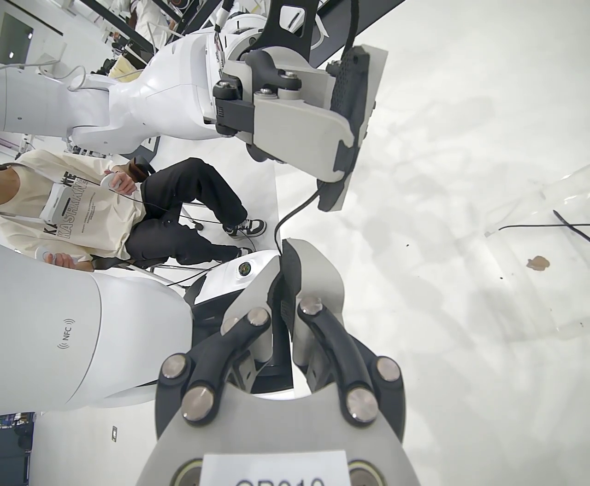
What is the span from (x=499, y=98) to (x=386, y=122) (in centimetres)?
11.5

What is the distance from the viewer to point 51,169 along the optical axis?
76.7 centimetres

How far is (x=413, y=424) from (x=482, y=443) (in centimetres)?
5.0

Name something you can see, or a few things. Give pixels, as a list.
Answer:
- thin black zip tie (291, 215)

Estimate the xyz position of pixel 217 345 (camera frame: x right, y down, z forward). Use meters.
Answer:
(-0.023, 0.034, 0.071)

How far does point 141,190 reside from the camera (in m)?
0.926

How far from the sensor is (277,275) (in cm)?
10.7

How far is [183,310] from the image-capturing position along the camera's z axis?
44.9cm

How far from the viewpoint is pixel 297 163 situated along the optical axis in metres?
0.085

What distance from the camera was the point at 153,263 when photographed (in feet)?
2.863

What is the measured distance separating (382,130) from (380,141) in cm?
1.7

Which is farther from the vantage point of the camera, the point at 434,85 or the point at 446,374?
the point at 434,85

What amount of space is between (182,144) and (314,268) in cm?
254.4

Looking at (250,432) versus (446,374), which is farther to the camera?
(446,374)

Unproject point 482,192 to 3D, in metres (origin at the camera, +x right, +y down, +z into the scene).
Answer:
(0.177, -0.043, 0.190)

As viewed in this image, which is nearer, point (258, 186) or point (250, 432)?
point (250, 432)

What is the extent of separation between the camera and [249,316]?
0.081 m

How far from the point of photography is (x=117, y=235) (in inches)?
33.53
